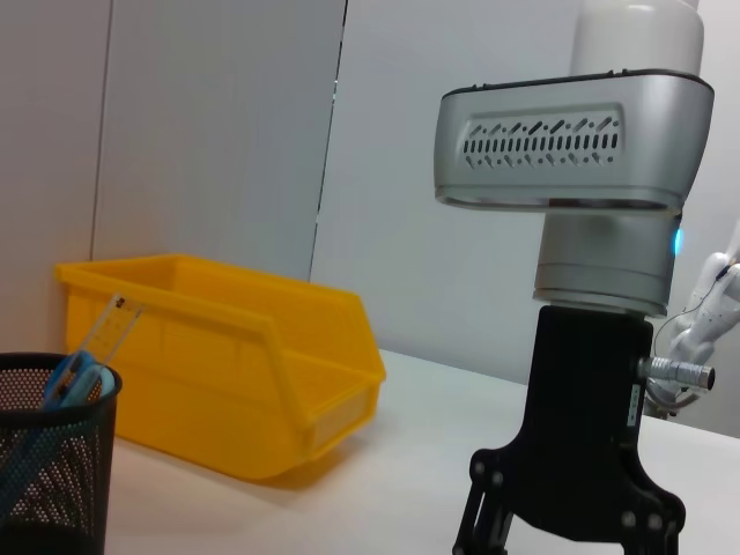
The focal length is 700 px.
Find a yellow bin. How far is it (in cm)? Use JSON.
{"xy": [250, 369], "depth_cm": 46.0}
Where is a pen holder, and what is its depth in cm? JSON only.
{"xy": [54, 451], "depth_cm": 30.8}
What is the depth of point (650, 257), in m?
0.27
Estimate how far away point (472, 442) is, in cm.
61.7
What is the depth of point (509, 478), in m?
0.30
